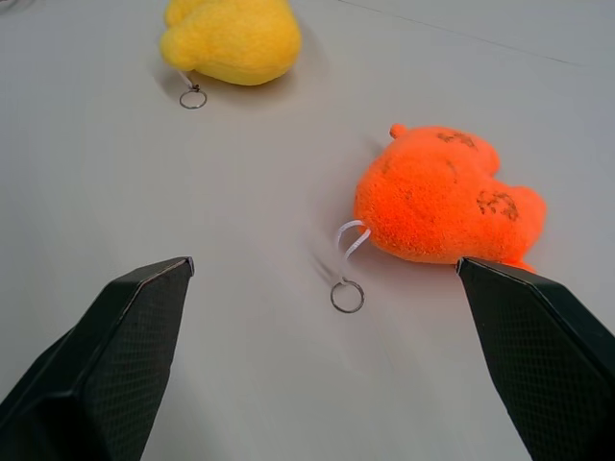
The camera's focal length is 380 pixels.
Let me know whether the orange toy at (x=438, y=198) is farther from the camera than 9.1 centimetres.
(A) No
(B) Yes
B
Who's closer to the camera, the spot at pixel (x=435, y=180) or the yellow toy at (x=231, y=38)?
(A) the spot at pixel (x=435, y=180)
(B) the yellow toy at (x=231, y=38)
A
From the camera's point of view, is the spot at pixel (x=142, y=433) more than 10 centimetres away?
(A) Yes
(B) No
B
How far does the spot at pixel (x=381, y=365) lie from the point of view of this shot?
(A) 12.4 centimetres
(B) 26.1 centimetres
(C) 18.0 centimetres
C
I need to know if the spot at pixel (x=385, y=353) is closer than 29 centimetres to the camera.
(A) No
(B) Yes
B
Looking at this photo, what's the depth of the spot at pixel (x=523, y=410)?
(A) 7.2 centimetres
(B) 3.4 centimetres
A
